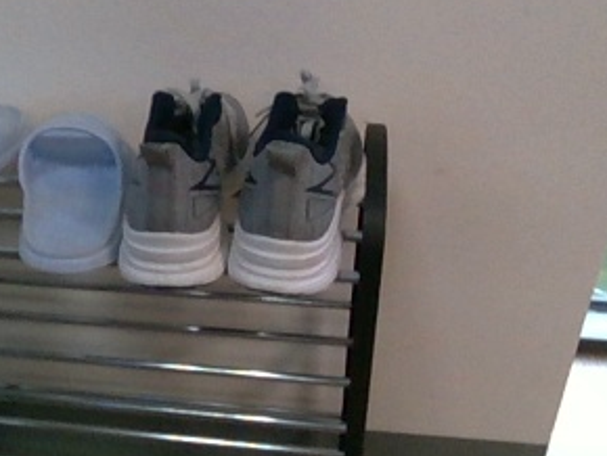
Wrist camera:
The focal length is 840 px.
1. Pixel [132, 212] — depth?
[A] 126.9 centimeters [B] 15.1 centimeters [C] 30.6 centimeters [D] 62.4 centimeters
[D]
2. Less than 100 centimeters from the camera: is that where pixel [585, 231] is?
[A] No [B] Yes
[B]
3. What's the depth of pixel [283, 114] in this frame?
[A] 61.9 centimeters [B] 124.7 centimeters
[A]
